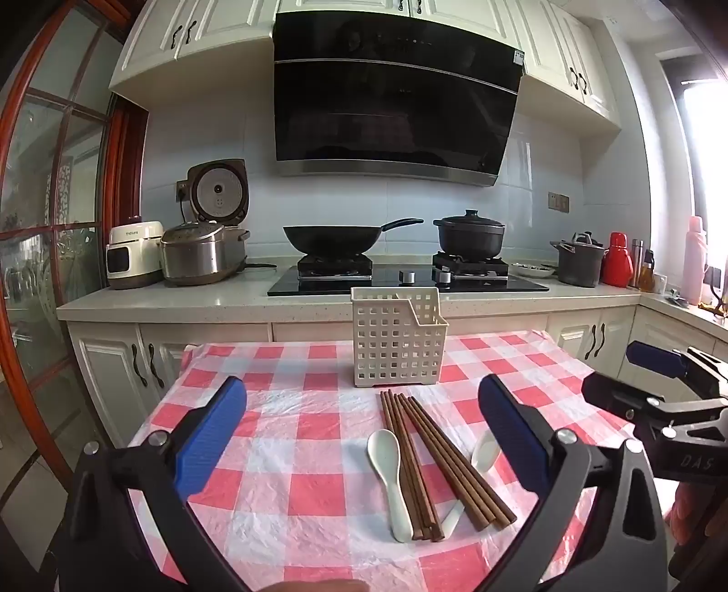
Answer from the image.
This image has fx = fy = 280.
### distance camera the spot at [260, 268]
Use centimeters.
105.1 cm

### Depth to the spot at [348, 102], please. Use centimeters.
80.1 cm

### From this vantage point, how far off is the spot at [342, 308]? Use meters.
0.585 m

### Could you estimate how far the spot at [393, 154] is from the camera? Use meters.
0.960 m

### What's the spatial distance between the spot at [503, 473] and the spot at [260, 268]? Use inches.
40.6 in

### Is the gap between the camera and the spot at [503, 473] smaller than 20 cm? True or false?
False

